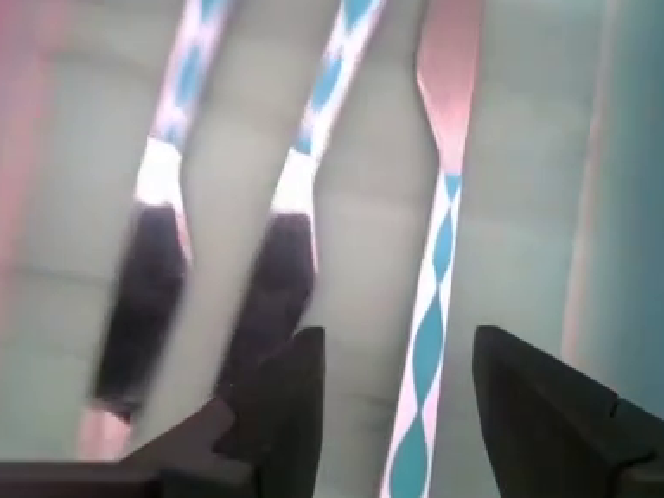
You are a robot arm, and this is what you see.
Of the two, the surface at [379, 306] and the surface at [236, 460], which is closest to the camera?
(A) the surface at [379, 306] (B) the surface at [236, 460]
(B) the surface at [236, 460]

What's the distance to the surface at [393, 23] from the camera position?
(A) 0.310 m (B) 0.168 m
(B) 0.168 m

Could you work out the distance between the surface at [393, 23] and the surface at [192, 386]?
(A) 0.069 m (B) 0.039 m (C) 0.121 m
(C) 0.121 m

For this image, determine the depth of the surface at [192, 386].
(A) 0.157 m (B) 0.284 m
(A) 0.157 m

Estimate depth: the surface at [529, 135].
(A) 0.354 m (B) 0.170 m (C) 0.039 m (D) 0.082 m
(B) 0.170 m

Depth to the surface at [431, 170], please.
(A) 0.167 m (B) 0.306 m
(A) 0.167 m

